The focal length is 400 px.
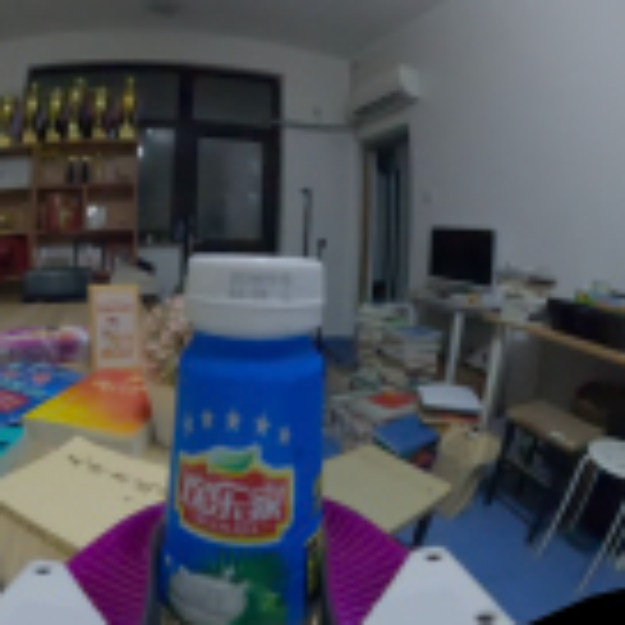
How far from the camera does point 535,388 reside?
201.1 cm

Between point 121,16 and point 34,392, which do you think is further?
point 121,16

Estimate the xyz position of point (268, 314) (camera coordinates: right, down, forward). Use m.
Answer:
(-0.010, 0.000, 0.091)

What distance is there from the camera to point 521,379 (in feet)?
6.937

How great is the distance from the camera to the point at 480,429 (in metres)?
1.681

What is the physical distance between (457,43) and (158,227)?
9.197 ft

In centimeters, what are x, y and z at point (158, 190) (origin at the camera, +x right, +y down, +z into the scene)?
(-122.3, -103.0, 303.2)

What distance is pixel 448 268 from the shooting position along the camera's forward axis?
257.2 cm

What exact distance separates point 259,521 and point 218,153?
3.526 meters

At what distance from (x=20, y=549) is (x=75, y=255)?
3012 millimetres

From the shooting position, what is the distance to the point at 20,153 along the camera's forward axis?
7.707ft

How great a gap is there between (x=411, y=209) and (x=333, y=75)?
1.752 m

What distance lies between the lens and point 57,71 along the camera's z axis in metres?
2.421

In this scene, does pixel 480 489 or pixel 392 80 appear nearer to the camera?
pixel 480 489

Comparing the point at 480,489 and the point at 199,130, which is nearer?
the point at 480,489

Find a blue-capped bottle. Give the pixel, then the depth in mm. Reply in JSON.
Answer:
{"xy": [245, 480], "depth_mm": 86}

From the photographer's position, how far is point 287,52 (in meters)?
3.324

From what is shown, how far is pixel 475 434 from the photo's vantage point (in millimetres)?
1586

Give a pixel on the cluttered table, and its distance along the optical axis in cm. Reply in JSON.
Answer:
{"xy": [52, 507], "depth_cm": 21.7}
